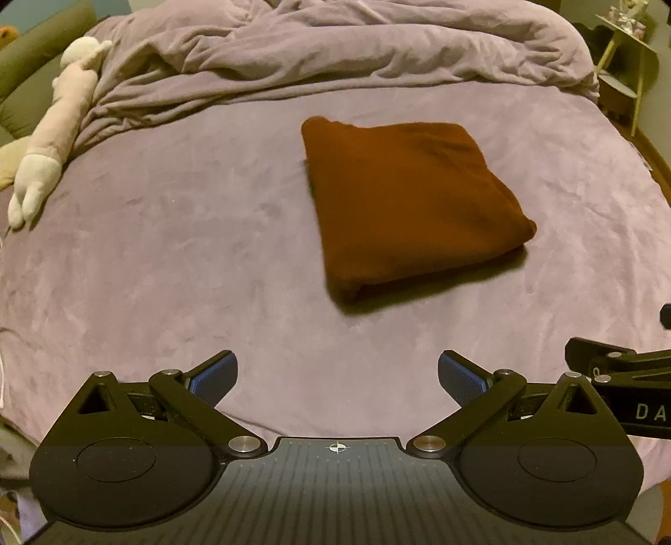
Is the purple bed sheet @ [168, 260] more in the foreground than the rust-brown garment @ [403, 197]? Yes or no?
No.

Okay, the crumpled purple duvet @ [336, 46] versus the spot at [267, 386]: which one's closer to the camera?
spot at [267, 386]

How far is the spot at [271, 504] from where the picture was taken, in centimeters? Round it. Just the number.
4

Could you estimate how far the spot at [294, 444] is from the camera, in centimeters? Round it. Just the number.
6

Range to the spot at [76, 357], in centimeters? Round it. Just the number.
31

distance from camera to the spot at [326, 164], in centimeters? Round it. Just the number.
35

